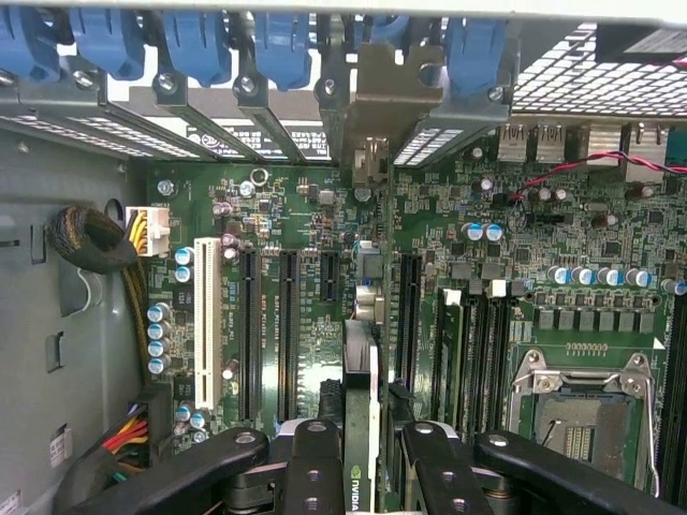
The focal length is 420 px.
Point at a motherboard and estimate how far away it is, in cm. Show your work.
Location: (516, 303)
Endpoints: (148, 273), (673, 317)
Size in pixels = √((673 - 148)² + (317 - 273)²) = 527 px
True size ≈ 27.5 cm
Depth = focal length · true size / size in pixels = 420 · 27.5 / 527 = 21.9 cm
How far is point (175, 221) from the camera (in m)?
0.216
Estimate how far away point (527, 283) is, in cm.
21.8
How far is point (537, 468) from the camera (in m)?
0.089
